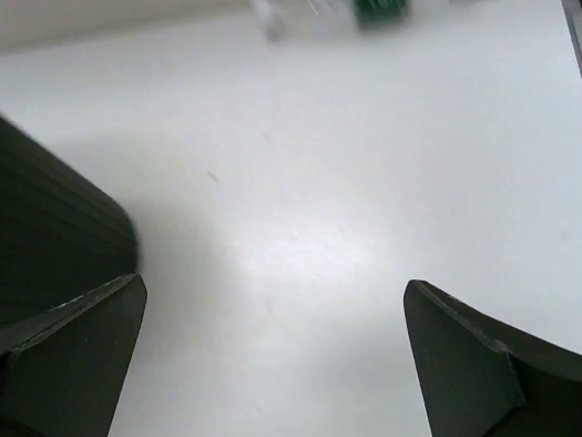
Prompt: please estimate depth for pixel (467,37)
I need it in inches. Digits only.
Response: 19.5

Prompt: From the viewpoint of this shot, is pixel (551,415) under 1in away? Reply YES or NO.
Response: NO

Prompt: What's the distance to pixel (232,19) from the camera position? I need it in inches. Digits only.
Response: 22.0

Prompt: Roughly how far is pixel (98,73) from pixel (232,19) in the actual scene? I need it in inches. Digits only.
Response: 7.4

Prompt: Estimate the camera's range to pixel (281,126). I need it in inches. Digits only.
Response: 19.6

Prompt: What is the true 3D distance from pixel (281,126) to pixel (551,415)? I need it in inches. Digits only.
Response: 18.0

